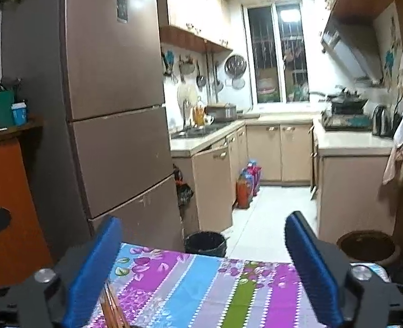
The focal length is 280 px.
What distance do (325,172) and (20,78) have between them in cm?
162.8

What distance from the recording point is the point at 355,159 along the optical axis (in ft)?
4.55

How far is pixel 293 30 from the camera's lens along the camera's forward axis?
3.09 meters

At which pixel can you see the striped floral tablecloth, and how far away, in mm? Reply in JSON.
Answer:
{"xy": [247, 299], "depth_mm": 530}

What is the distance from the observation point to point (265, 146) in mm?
3057

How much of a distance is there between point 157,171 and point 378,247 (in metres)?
1.33

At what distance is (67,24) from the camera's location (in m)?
0.76

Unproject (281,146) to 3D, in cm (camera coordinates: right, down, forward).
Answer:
(89.2, -18.3, 298.1)

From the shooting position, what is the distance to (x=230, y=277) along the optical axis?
609mm

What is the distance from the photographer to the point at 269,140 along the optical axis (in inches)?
118.71

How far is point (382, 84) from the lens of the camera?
64.64 inches

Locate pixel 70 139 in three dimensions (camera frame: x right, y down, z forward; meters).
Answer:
(-0.446, -0.081, 0.866)

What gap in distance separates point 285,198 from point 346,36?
5.601 ft

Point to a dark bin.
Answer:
(205,243)

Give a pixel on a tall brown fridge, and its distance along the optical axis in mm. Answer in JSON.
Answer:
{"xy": [107, 86], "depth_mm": 956}

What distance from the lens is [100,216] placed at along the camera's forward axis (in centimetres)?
95.5

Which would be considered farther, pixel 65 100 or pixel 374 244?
pixel 374 244

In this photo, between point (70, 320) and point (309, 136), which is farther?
point (309, 136)

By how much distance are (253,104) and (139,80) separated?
8.311 ft

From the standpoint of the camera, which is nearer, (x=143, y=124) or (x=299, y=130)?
(x=143, y=124)

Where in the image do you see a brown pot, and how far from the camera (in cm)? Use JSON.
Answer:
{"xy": [366, 247], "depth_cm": 137.9}
